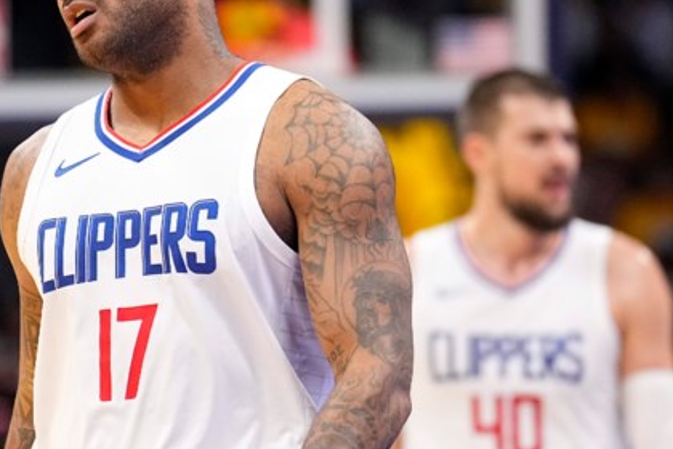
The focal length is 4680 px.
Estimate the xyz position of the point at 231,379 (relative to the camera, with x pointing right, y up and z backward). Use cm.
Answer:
(-20, -30, -902)

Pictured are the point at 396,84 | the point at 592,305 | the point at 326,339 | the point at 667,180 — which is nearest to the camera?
the point at 326,339

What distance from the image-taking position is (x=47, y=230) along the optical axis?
9.40m

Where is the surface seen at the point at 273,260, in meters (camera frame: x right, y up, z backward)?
(-0.12, -0.07, -9.08)

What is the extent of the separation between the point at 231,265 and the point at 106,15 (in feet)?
2.13

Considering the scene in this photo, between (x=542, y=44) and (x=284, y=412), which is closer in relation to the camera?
(x=284, y=412)

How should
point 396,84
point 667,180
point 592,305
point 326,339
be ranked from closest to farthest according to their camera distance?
point 326,339 < point 592,305 < point 396,84 < point 667,180

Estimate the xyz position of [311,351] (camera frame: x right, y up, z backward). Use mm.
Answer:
(-49, -252, -9251)

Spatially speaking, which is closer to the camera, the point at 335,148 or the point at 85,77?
the point at 335,148

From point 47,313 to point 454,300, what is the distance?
4871 mm

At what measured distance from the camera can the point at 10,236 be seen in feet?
33.0

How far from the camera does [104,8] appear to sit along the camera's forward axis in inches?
366

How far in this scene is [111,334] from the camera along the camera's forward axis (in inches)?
359

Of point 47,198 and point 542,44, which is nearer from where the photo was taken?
point 47,198

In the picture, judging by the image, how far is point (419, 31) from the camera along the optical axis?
75.7 ft

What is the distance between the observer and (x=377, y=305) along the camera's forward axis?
8749mm

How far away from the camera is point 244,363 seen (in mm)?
9043

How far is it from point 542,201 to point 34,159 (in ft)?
14.6

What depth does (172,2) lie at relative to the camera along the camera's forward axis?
31.0 feet

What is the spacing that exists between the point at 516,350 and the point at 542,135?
71 centimetres

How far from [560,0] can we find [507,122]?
27.7 ft

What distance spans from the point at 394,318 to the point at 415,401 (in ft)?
17.6

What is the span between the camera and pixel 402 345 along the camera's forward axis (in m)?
8.75
